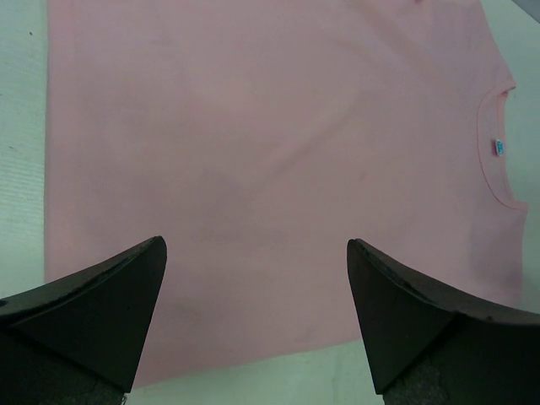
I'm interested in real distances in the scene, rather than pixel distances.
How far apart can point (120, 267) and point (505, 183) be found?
0.547 m

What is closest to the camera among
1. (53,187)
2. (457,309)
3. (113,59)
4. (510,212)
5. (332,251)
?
(457,309)

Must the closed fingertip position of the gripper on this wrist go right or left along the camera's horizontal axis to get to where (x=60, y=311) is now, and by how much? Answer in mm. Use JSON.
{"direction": "left", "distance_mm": 43}

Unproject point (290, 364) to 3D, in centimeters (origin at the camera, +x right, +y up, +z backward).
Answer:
(2.0, -14.0, -29.2)

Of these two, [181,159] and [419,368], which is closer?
[419,368]

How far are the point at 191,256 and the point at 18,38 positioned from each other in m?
0.195

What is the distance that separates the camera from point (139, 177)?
0.252m

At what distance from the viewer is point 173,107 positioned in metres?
0.269

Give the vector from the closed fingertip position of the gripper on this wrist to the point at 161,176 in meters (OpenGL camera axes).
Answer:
(-0.078, 0.040, -0.110)

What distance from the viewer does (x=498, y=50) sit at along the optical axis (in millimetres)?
511

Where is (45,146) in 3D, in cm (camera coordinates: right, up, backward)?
(-15.4, 4.1, -22.6)

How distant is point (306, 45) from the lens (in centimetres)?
33.9

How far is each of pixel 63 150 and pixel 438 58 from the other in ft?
1.488

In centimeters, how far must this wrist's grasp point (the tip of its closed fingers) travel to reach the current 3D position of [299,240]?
16.4

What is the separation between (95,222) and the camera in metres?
0.235

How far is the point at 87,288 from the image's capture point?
0.088m

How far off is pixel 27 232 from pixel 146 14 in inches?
7.48

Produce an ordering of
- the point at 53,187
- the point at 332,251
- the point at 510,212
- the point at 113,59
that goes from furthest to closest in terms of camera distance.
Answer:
1. the point at 510,212
2. the point at 332,251
3. the point at 113,59
4. the point at 53,187

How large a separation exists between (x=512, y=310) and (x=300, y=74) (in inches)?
11.92

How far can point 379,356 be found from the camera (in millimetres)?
107

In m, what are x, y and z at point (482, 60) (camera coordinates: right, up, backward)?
(0.318, 0.217, -0.487)

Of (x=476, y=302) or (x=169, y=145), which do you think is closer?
(x=476, y=302)

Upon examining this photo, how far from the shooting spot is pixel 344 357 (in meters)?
0.319

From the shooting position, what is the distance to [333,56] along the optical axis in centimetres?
35.4

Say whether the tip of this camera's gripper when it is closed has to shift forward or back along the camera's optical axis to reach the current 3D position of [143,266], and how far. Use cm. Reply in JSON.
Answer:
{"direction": "back", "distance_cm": 2.7}

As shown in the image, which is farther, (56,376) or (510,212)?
(510,212)

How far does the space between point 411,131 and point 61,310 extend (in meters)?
0.407
